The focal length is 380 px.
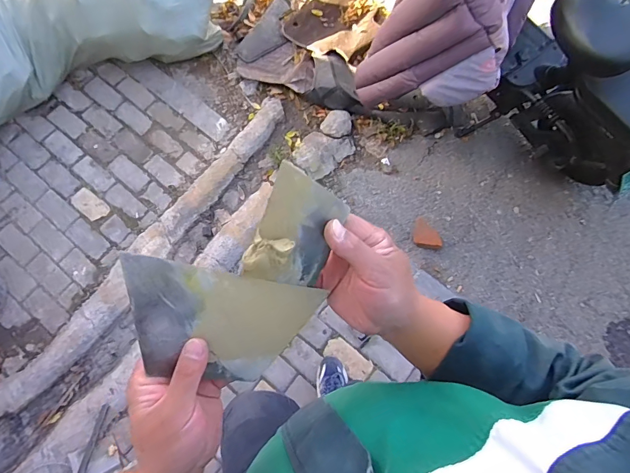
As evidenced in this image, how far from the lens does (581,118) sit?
49.47 inches

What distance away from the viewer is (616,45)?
106.8 cm

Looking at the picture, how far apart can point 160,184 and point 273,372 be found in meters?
0.910

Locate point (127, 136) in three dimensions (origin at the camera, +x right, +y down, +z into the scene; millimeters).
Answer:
(-841, -446, 1685)

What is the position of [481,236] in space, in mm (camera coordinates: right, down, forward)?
(689, -1, 1556)

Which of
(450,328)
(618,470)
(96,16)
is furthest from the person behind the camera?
(96,16)

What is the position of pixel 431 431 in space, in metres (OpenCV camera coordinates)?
(0.090, 0.150, 0.290)

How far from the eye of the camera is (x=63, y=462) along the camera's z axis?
1295 mm

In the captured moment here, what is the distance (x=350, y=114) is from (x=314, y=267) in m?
1.481

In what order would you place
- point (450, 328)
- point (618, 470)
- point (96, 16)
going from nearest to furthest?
point (618, 470) → point (450, 328) → point (96, 16)

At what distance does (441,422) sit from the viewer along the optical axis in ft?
0.961

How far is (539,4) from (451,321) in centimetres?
269.0

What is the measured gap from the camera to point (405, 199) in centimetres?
161.8

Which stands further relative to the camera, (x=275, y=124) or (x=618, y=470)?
(x=275, y=124)

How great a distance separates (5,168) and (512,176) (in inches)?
86.50

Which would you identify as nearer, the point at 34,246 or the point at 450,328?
the point at 450,328

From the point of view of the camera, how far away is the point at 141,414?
0.312 meters

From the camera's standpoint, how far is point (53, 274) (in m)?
1.494

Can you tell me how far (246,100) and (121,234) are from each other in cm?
80.7

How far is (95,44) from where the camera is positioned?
5.184 ft

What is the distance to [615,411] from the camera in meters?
0.252

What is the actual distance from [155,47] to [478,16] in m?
1.317

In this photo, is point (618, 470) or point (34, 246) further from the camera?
point (34, 246)
